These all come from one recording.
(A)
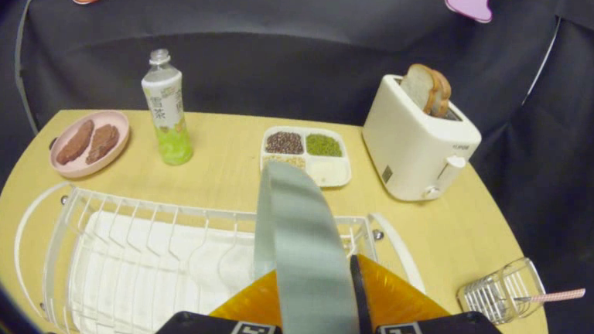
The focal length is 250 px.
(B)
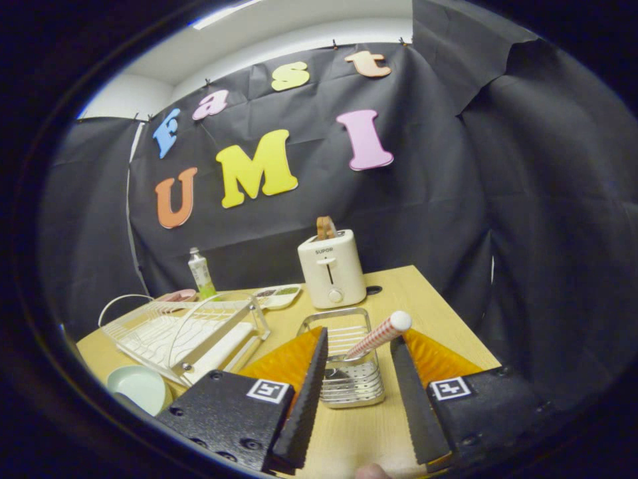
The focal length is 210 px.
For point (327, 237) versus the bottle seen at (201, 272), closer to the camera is point (327, 237).
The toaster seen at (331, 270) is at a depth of 42.4 cm.
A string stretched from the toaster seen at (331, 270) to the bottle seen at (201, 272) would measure 44.8 cm.
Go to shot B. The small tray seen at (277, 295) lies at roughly 56.7 cm from the camera.
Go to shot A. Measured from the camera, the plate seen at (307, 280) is 9.0 cm away.
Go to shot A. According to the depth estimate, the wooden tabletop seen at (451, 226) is 38.7 cm from the camera.
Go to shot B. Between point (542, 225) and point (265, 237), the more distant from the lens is point (265, 237).
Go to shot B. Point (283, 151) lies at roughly 76.5 cm from the camera.
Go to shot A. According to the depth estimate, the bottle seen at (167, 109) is 34.7 cm from the camera.
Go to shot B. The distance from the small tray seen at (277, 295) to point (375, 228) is 42.2 cm.
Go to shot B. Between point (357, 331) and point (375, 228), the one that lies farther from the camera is point (375, 228).
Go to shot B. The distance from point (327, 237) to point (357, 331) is 25.5 cm.
